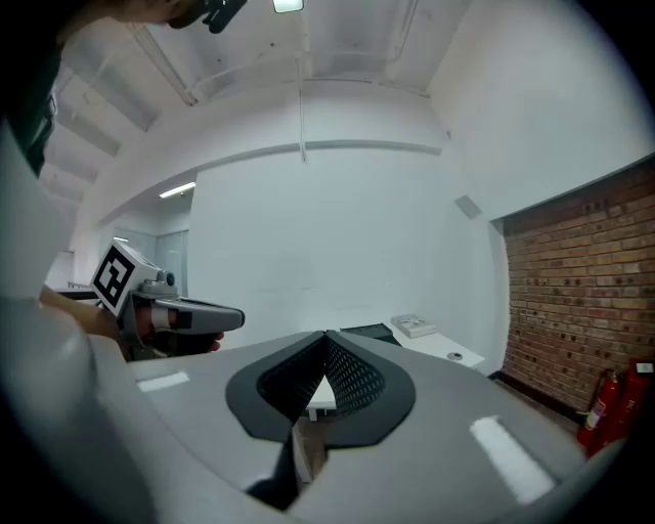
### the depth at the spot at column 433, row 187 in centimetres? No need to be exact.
approx. 106 centimetres

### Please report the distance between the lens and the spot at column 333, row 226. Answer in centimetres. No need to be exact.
approx. 102 centimetres

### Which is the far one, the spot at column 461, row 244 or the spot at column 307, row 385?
the spot at column 461, row 244

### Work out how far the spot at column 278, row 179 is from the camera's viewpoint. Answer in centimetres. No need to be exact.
approx. 105 centimetres

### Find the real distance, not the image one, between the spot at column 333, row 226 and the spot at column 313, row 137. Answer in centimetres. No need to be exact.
approx. 76 centimetres

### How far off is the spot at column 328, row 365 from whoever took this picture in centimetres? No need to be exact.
approx. 9 centimetres

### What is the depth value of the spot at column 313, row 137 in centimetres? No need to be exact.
approx. 104 centimetres

